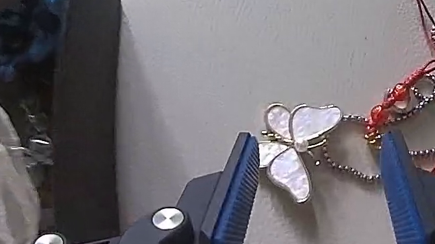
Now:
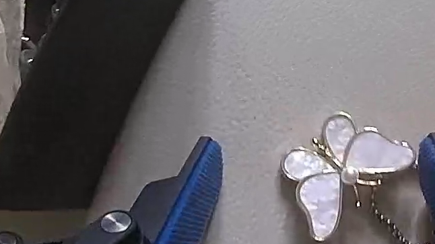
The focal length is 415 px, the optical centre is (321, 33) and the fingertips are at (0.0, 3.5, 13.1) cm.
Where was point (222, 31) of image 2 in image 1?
[155, 81]
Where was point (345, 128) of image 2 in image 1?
[281, 113]
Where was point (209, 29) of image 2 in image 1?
[145, 84]
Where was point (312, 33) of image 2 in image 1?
[225, 54]
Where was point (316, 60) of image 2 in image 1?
[237, 73]
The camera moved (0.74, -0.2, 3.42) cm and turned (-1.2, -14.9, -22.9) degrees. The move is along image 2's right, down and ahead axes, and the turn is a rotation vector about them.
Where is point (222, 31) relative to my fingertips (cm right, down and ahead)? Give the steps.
Match in image 1: (155, 81)
Lens distortion: too large to triangulate
Depth ~ 14.1 cm
Right of the camera = (x - centre x) * depth / focal length = (222 - 321) * 14.1 / 415 = -3.4 cm
Down from the camera = (y - centre y) * depth / focal length = (31 - 33) * 14.1 / 415 = -0.1 cm
From the fingertips = (right, down, depth) - fingertips = (-3.4, -0.1, 14.1) - (0.0, 3.5, 13.1) = (-3.4, -3.6, 1.0) cm
Would the fingertips close on that exact spot? no
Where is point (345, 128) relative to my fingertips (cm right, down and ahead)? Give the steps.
Match in image 1: (281, 113)
Lens distortion: small
Corrected for the turn = (281, 113) rotated by (1.2, 14.9, 22.9) degrees = (360, 104)
Parallax in y = 104 - 128 = -24 px
Pixels from centre = 104 - 33 = 71 px
Depth = (focal length * move down - pixels from centre * move ahead) / parallax = (415 * (-0.2) - 71 * 3.42) / (-24) = (-83 - 242.82) / (-24) = -325.82 / (-24) = 13.6 cm
Right of the camera = (x - centre x) * depth / focal length = (345 - 321) * 13.6 / 415 = 0.8 cm
Down from the camera = (y - centre y) * depth / focal length = (128 - 33) * 13.6 / 415 = 3.1 cm
From the fingertips = (right, down, depth) - fingertips = (0.8, 3.1, 13.6) - (0.0, 3.5, 13.1) = (0.8, -0.4, 0.5) cm
Would the fingertips close on that exact spot? maybe
